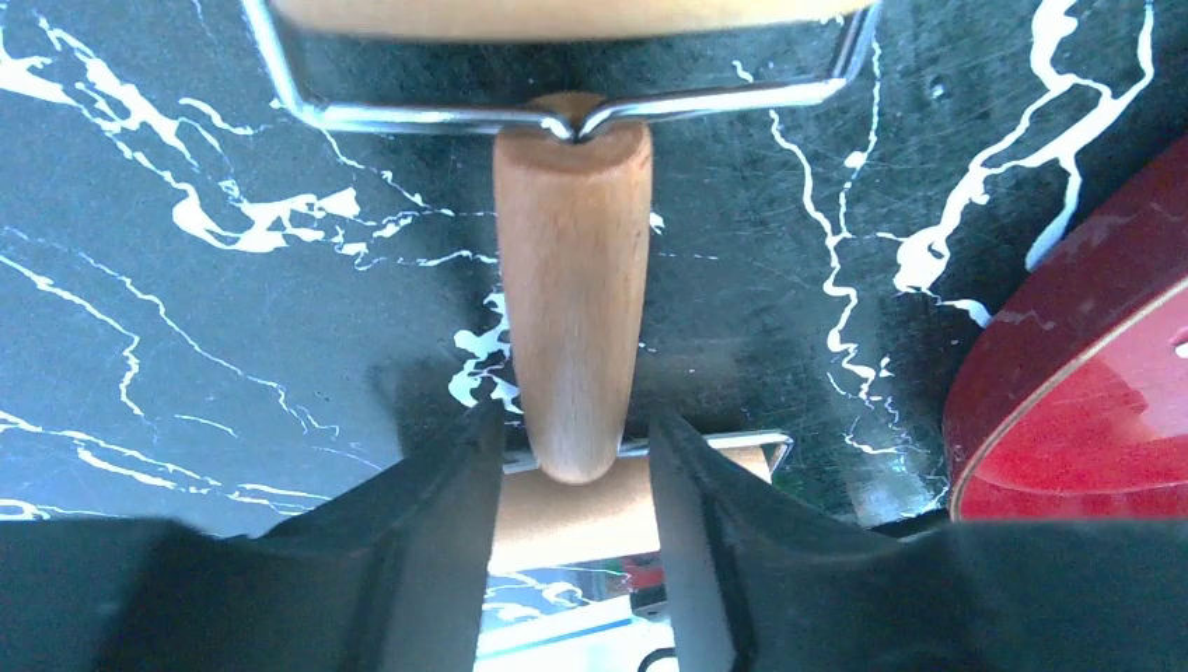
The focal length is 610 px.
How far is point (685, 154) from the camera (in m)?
0.103
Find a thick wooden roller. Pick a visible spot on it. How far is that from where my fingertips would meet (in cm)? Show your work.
Where the fingertips would meet: pixel (573, 414), depth: about 14.9 cm
Thick wooden roller: pixel (570, 188), depth: about 7.6 cm
Forward = object depth - fingertip depth = 7.6 - 14.9 = -7.3 cm
Right of the fingertips: about 0.1 cm
Down from the fingertips: about -3.7 cm
Straight-line distance = sqrt(forward^2 + right^2 + down^2) = sqrt((-7.3)^2 + 0.1^2 + (-3.7)^2) = 8.2 cm
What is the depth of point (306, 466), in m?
0.176
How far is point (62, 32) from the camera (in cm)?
7.7
